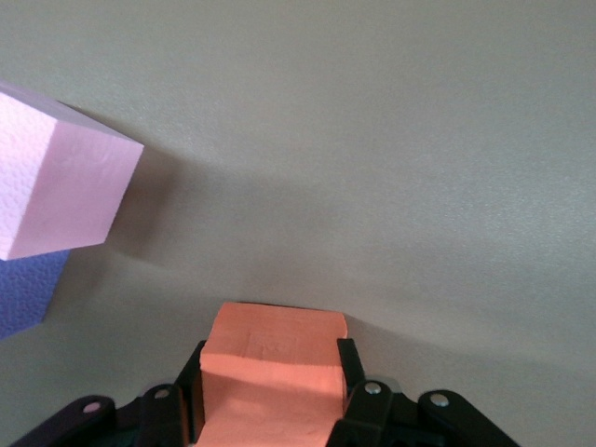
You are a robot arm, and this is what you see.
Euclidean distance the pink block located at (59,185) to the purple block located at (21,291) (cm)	7.2
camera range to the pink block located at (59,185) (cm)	14.9
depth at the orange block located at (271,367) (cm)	13.4
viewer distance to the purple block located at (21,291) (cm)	18.1
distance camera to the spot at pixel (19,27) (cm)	19.8
